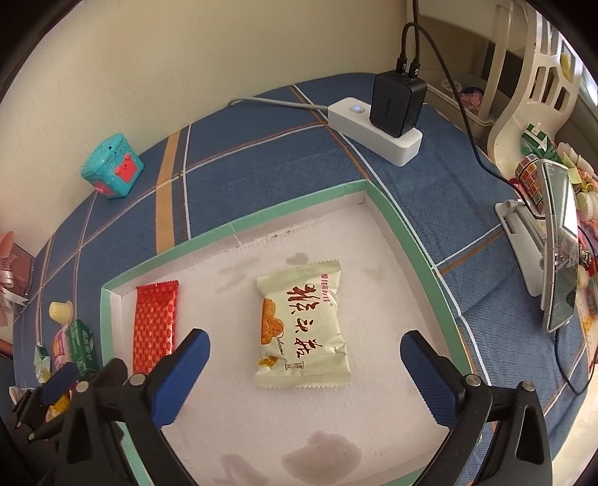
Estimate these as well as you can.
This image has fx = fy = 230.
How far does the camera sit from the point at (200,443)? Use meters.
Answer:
about 0.136 m
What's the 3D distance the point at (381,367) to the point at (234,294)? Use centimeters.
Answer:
about 13.0 cm
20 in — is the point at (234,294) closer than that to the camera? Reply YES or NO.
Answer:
YES
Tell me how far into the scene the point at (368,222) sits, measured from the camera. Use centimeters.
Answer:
about 19.6 cm
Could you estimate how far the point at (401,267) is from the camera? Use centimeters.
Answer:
about 17.3 cm
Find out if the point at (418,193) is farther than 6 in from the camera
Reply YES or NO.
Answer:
YES
